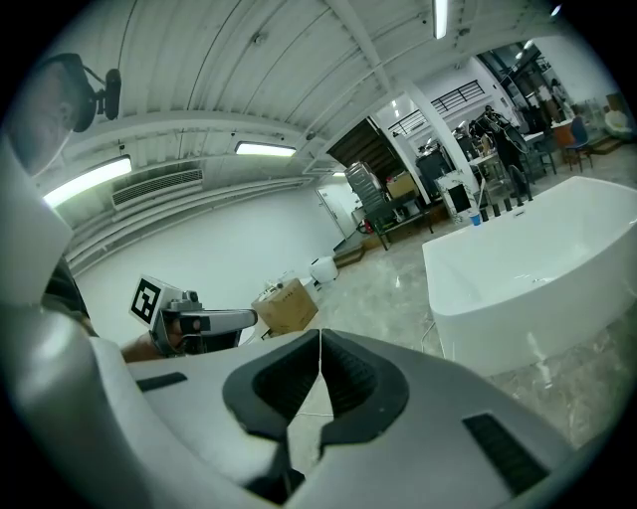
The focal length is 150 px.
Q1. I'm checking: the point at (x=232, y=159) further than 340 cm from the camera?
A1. no

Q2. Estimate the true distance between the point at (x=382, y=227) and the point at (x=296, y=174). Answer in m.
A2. Around 2.618 m, point to point.

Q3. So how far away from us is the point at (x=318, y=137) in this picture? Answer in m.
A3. I'd estimate 2.536 m.

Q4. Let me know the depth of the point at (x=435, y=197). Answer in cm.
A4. 252.3 cm.

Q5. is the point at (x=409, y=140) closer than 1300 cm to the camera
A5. yes

